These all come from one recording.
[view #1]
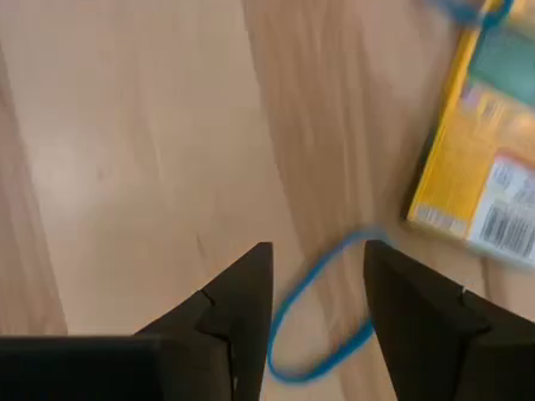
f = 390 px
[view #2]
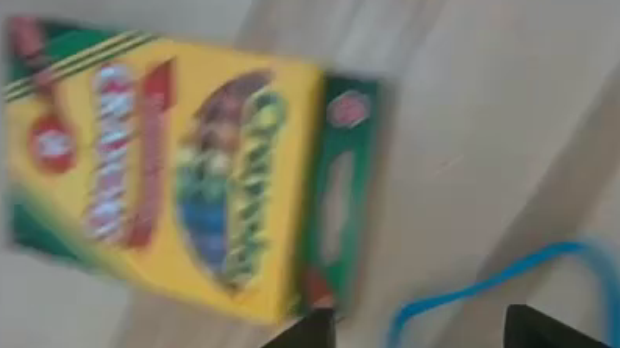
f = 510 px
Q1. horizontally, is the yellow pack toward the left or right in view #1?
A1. right

